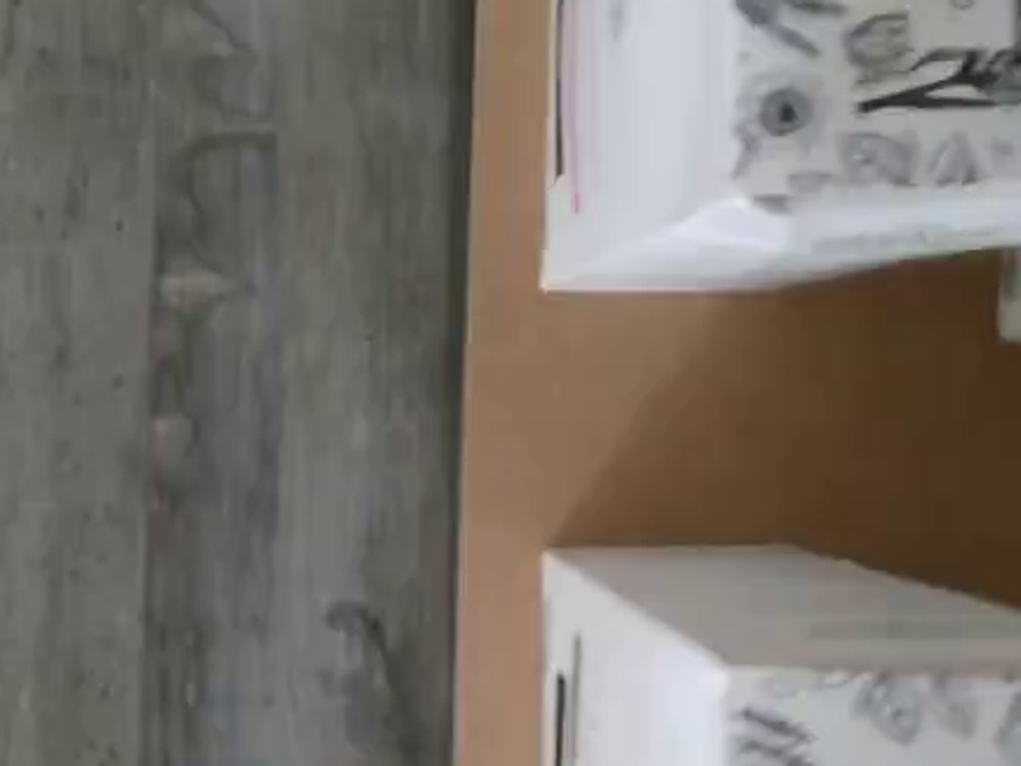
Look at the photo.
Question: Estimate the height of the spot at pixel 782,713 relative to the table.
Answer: Around 18.7 cm.

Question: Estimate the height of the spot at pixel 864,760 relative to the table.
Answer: Around 18.8 cm.

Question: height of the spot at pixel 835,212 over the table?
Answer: Around 18.1 cm.

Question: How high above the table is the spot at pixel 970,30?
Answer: Around 18.8 cm.

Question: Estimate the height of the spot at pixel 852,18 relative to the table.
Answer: Around 18.6 cm.

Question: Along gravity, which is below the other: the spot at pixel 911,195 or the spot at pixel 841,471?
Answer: The spot at pixel 841,471.

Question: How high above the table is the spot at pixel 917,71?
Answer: Around 18.8 cm.

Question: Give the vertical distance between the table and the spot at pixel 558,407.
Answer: Around 0.0 cm.

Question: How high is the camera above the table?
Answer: Around 38.4 cm.

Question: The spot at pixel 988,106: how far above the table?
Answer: Around 18.9 cm.

